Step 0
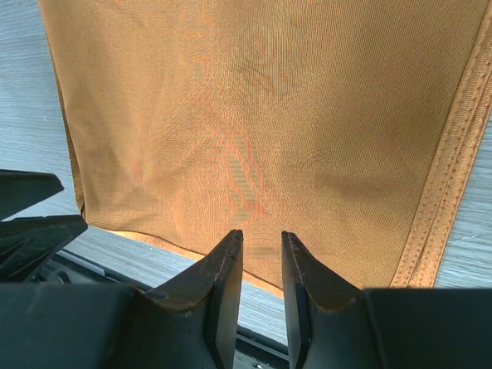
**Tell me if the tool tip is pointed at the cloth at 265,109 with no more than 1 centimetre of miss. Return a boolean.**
false

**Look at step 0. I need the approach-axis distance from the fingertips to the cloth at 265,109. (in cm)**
5.6 centimetres

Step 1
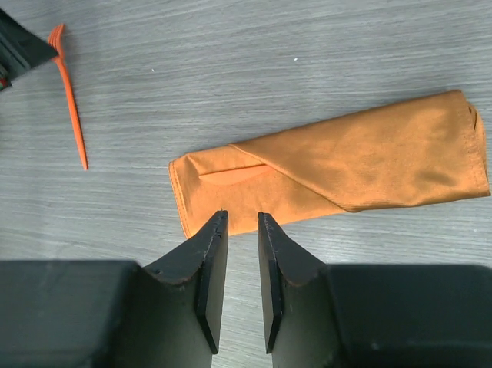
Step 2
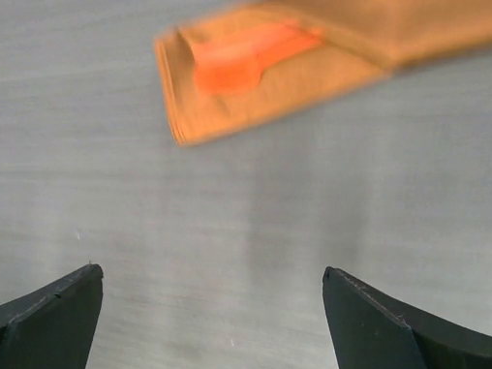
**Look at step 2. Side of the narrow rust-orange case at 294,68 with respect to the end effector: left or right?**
right

